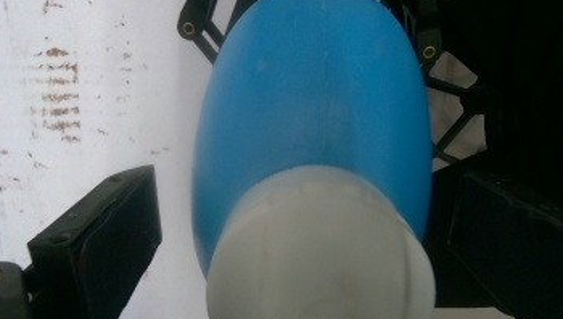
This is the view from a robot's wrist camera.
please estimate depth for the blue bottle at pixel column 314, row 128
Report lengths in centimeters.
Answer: The depth is 9.5cm.
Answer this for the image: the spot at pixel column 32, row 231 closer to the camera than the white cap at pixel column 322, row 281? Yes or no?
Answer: No
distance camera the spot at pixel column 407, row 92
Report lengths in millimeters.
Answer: It's 106mm away.
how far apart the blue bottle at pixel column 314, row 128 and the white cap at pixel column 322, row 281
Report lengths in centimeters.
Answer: Approximately 4.6cm.
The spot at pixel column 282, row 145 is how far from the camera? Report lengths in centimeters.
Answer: I'd say 9.4cm.
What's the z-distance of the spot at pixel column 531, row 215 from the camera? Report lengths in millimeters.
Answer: That's 73mm.
